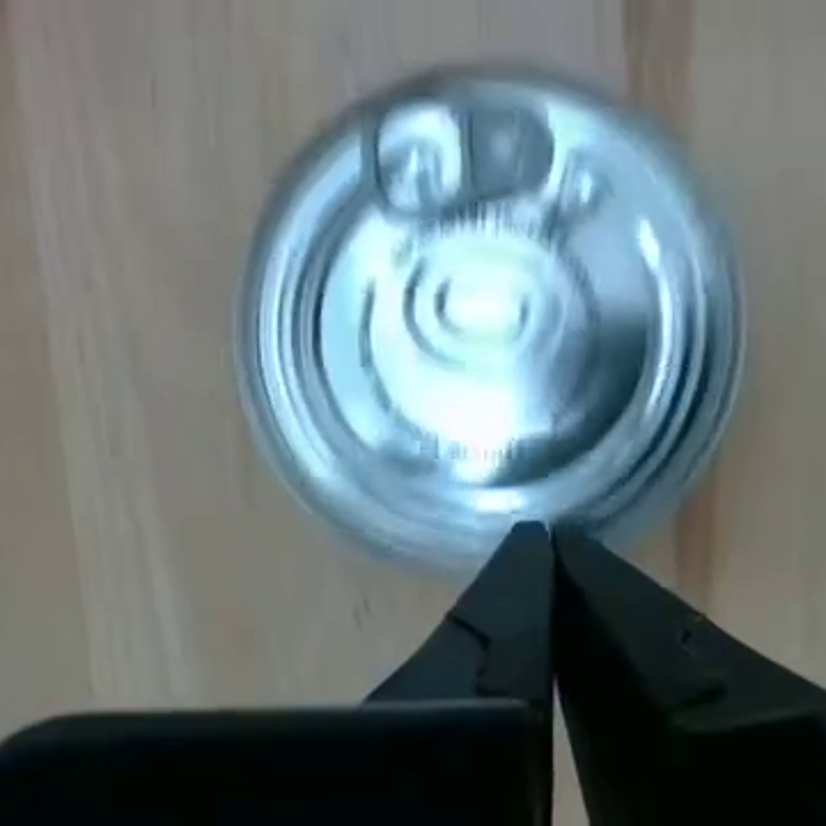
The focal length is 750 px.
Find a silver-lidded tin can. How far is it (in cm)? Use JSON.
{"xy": [487, 336], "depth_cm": 14.0}
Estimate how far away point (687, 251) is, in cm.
13.4
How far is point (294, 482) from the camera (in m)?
0.15
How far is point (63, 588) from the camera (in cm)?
18.4
